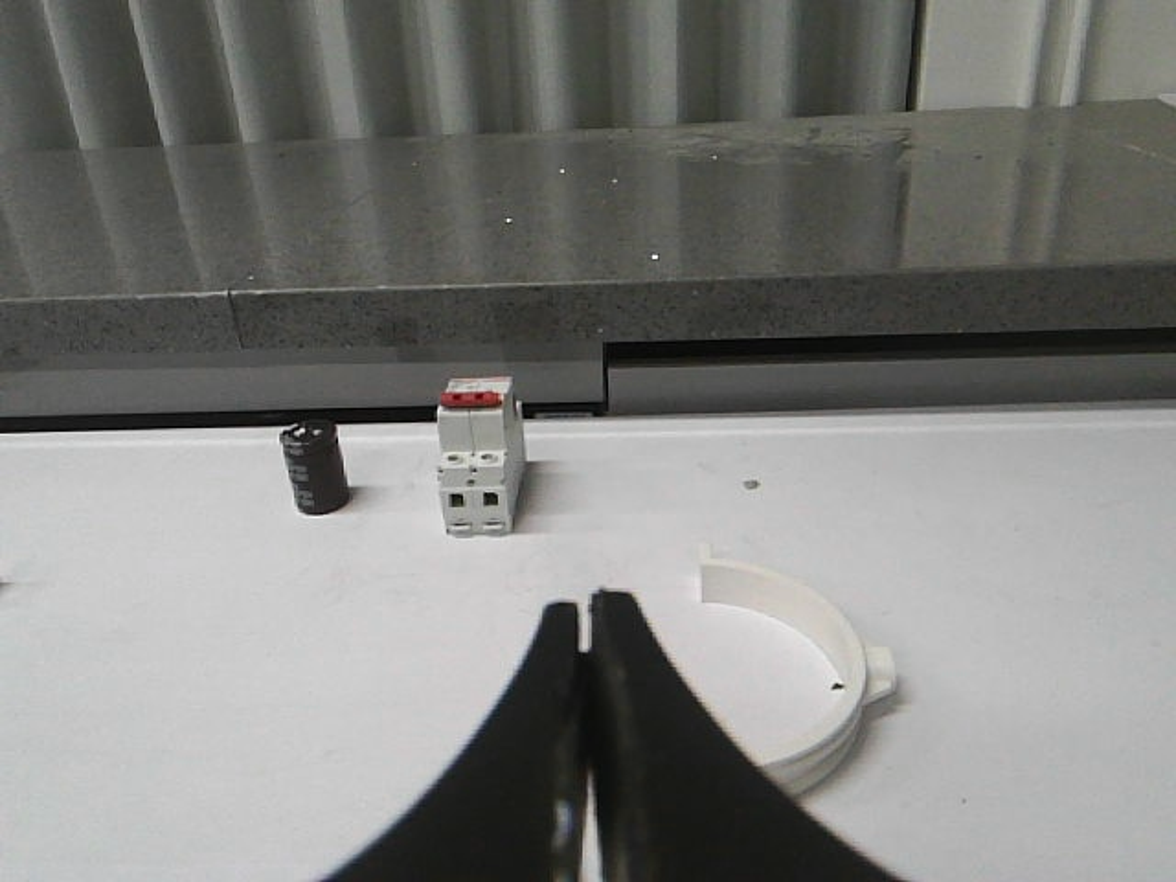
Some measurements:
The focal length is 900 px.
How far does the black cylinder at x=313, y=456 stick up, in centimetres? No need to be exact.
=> 5 cm
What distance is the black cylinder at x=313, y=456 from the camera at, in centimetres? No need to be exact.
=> 49 cm
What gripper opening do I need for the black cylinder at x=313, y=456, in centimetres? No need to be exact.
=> 3 cm
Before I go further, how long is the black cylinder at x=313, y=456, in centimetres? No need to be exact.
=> 5 cm
